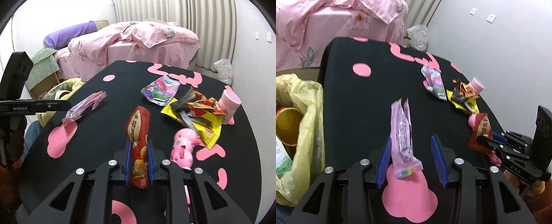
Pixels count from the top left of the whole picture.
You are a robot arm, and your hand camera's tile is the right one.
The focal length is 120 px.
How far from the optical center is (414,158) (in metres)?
0.13

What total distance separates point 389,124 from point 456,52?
1257 millimetres

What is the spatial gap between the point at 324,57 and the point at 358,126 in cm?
32.1

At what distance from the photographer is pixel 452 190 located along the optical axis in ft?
0.49

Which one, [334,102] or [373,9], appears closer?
[334,102]

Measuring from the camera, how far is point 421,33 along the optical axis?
1.55m

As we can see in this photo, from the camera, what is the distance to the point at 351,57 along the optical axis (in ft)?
0.74

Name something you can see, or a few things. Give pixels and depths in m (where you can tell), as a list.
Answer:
- lilac snack wrapper (403,134): 0.142 m
- yellow paper cup (288,128)
- yellow bag (303,126)
- black worktop (364,106): 0.171 m

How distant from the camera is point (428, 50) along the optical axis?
5.523 ft

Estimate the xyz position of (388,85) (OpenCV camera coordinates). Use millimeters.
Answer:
(-48, -50, 225)

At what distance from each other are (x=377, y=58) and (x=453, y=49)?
1.20 metres

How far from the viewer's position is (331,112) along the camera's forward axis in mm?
139

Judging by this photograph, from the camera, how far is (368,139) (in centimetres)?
14.4

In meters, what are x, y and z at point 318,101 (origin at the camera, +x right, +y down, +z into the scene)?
(-0.145, -0.015, 0.144)

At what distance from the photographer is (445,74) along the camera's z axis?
411 millimetres

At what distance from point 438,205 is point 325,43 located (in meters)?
0.60

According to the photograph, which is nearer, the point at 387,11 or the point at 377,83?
the point at 377,83

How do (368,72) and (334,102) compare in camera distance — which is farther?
(368,72)
